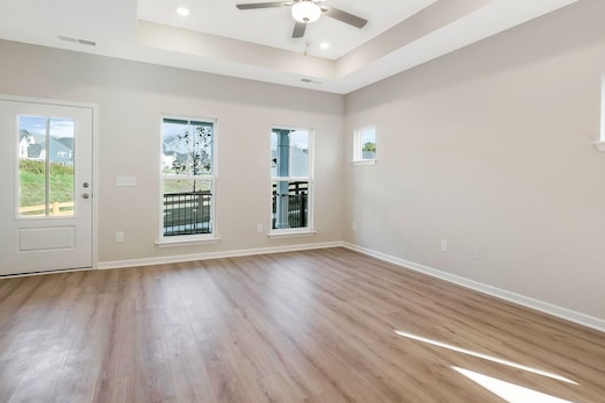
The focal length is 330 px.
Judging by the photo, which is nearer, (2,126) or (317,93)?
(2,126)

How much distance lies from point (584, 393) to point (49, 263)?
5311mm

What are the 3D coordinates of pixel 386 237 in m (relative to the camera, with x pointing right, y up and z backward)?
(1.29, -0.54, -4.98)

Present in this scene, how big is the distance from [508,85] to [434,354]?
9.05ft

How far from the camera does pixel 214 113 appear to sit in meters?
4.91

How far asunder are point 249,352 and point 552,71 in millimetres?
3559

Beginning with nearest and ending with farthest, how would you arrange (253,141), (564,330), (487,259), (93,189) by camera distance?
(564,330)
(487,259)
(93,189)
(253,141)

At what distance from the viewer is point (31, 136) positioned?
4033 millimetres

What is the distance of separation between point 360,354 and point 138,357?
1498 mm

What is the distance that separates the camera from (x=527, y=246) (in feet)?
10.4

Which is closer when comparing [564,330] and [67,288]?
[564,330]

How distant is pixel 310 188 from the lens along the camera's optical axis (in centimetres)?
583

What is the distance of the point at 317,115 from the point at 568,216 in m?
3.92

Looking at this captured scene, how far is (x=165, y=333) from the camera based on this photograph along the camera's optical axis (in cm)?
261

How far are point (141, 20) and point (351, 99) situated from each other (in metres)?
3.43

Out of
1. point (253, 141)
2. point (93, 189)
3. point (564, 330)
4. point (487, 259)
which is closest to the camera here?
point (564, 330)

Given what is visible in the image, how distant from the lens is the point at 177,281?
3.91 meters

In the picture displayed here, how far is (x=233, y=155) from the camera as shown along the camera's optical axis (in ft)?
16.7

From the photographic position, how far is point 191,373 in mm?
2099

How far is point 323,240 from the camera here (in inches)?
233

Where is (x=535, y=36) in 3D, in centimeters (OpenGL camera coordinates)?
(226, 160, -300)

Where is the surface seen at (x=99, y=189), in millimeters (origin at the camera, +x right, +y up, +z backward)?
(-2654, 166, -4336)

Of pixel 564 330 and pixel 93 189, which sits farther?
pixel 93 189
